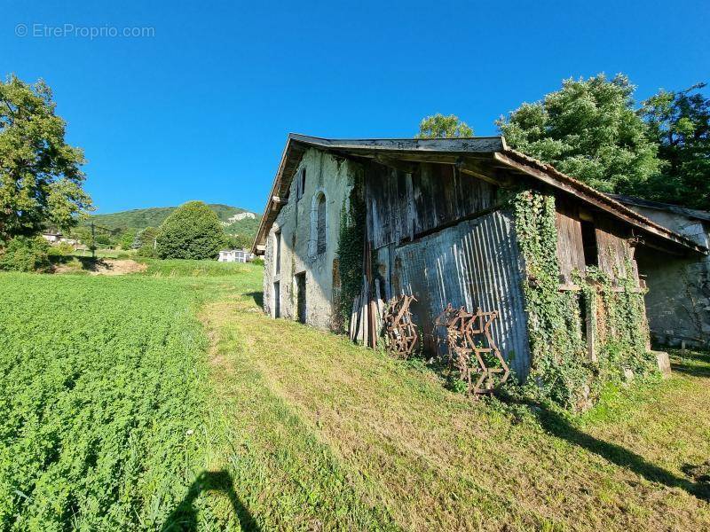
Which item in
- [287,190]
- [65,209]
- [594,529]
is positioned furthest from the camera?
[65,209]

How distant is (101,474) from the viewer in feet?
9.50

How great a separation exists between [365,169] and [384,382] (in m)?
6.72

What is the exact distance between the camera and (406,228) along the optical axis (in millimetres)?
8305

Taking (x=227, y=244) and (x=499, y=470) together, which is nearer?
(x=499, y=470)

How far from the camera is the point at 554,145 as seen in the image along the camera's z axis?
55.1ft

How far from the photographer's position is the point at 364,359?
777cm

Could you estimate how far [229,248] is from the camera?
237 feet

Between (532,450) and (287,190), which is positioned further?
(287,190)

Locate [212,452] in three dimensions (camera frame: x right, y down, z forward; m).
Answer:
(-1.60, 2.10, 3.58)

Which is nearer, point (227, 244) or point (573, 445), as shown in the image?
point (573, 445)

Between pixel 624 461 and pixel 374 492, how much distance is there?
311 centimetres

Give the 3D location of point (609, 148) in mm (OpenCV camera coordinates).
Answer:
(13173, -6092, 16516)

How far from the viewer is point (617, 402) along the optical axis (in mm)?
5566

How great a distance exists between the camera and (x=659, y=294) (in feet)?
34.7

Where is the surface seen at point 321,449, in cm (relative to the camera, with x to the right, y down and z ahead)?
(-40, 221, 383)

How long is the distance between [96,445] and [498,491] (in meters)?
4.25

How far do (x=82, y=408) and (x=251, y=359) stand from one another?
3.54m

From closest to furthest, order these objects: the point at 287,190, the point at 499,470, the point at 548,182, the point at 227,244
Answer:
the point at 499,470
the point at 548,182
the point at 287,190
the point at 227,244

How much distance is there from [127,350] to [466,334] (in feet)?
22.7

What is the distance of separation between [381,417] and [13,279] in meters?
24.6

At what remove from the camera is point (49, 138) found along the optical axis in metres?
24.8

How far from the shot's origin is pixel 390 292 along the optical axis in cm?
880
